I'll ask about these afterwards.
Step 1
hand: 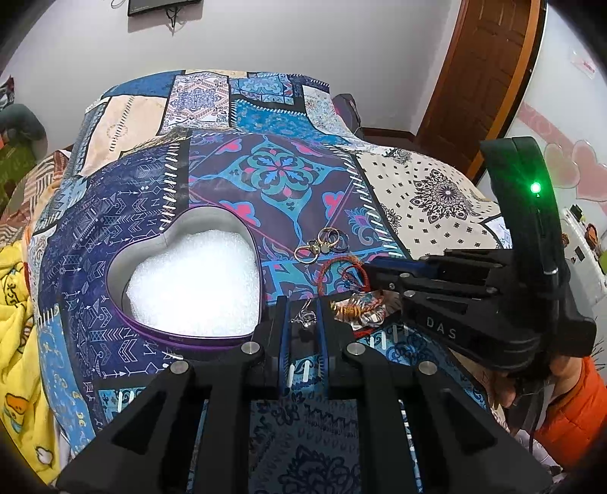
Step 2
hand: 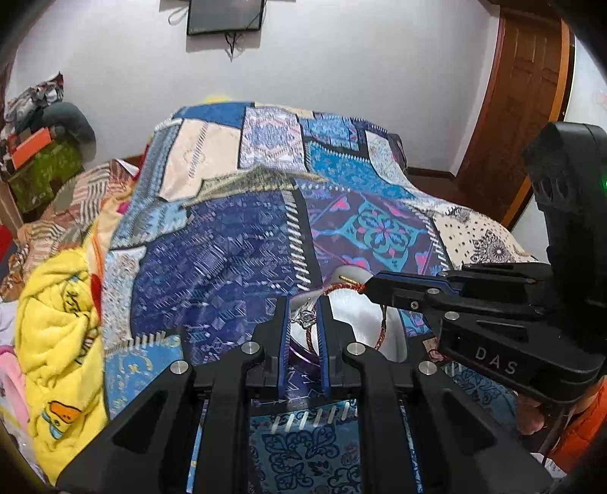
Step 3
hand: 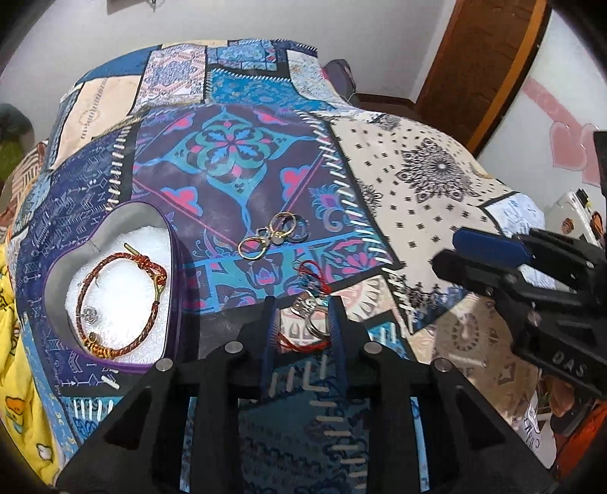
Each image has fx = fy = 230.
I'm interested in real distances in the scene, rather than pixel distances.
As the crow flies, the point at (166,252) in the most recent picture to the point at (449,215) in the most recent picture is 9 in.
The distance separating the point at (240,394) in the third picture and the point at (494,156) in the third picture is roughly 50 in.
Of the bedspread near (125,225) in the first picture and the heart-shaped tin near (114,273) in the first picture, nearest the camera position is the heart-shaped tin.
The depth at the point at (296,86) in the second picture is 46 in.
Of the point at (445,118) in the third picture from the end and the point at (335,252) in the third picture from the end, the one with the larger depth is the point at (445,118) in the third picture from the end.
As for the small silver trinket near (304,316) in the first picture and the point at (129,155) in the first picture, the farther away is the point at (129,155) in the first picture.
